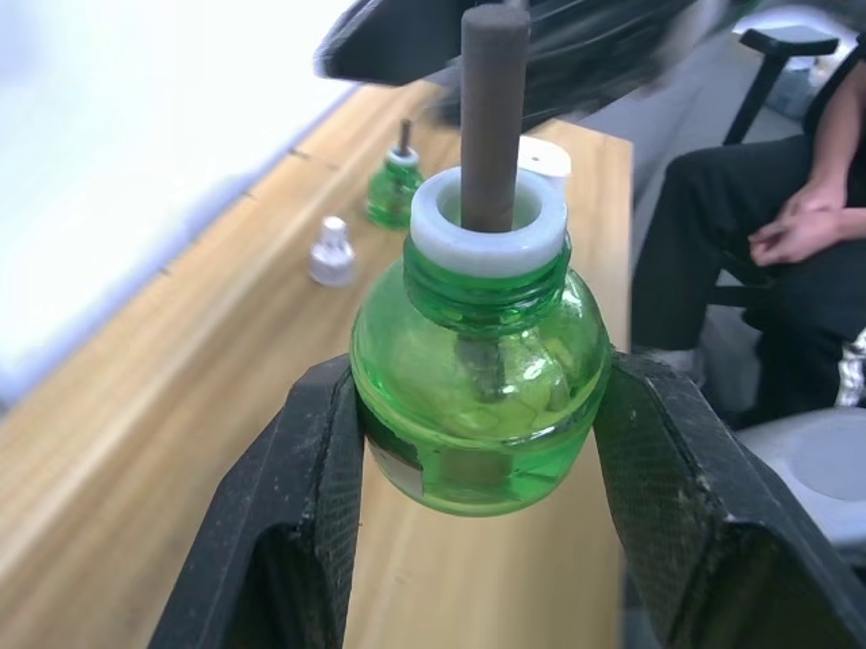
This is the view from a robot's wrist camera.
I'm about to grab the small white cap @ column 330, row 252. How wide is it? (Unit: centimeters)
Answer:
2.7 cm, roughly.
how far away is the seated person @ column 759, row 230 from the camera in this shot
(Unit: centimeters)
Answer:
The seated person @ column 759, row 230 sits about 87.9 cm away.
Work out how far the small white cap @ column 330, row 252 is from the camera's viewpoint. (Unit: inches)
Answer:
The depth is 13.0 in.
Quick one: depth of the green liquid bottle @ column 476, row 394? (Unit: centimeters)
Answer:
Its depth is about 7.5 cm.
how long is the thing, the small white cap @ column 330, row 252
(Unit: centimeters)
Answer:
I'd guess 4.2 cm.
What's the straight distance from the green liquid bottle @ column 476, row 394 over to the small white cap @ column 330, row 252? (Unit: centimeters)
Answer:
They're about 26.9 cm apart.
